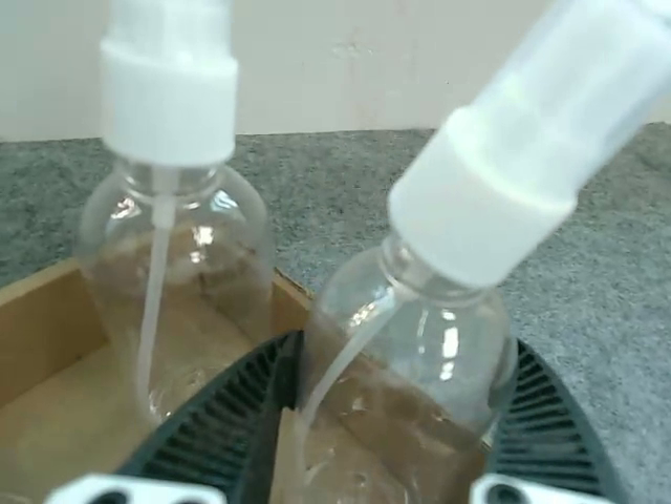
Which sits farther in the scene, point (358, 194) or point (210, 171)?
point (358, 194)

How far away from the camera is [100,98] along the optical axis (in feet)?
0.810

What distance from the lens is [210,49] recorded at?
76mm

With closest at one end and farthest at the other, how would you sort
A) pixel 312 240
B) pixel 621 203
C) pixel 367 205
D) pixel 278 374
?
pixel 278 374 < pixel 312 240 < pixel 367 205 < pixel 621 203

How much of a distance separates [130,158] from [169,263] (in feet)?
0.088

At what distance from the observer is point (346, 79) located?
0.912 feet

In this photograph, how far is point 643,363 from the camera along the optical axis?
8.01 inches

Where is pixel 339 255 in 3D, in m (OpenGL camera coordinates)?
(-0.004, -0.002, -0.223)

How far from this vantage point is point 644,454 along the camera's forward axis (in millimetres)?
173

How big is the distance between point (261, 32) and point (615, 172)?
0.240 m

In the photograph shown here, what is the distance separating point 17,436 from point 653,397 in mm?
230

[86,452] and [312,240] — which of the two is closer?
[86,452]

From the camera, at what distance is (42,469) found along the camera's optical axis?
0.457 feet

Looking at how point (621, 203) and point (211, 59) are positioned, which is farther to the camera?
point (621, 203)

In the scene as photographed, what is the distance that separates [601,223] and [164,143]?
0.261 meters

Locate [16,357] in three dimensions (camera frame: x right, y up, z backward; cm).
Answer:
(-10.2, -3.2, -14.5)

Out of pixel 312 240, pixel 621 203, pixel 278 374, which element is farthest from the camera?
pixel 621 203

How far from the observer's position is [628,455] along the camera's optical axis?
17.2cm

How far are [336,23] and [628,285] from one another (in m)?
0.203

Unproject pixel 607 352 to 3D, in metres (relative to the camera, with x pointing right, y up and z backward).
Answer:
(0.112, -0.043, -0.205)

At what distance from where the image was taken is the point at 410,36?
27.1cm

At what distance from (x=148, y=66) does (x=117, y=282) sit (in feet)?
0.159

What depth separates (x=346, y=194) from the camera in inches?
10.09
